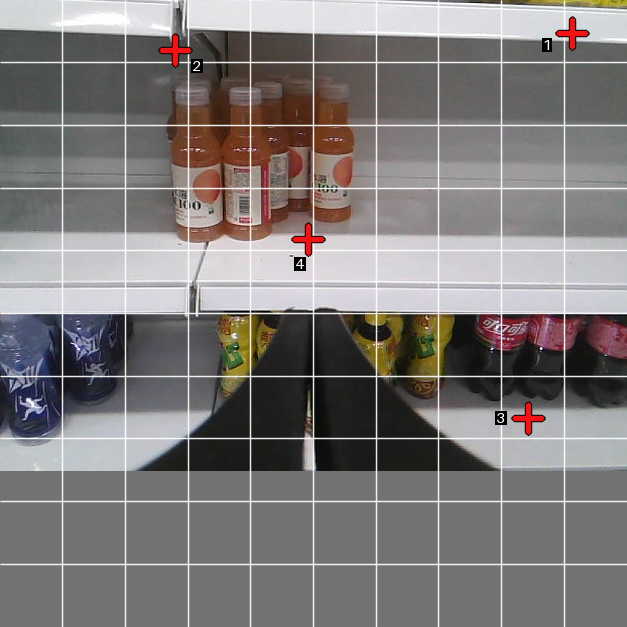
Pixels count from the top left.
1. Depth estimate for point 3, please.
about 32.0 in
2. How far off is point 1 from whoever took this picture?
about 18.4 in
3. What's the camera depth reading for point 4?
about 27.1 in
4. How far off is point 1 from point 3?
about 23.6 in
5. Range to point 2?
about 31.2 in
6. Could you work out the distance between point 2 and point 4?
about 15.1 in
